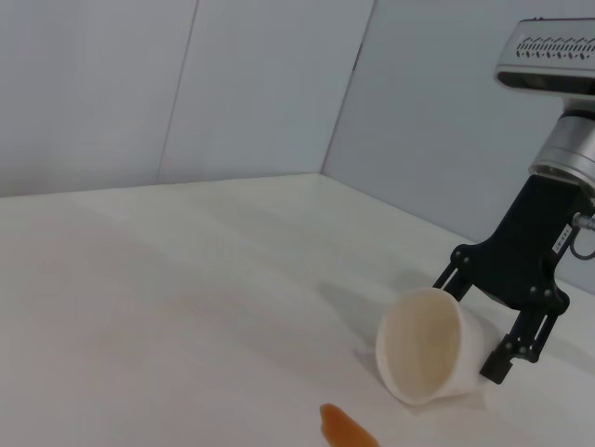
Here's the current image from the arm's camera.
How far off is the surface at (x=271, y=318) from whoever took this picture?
42 centimetres
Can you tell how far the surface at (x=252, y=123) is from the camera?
71 centimetres
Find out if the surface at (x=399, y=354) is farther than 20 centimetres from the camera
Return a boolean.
true
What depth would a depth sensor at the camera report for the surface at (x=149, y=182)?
61 centimetres
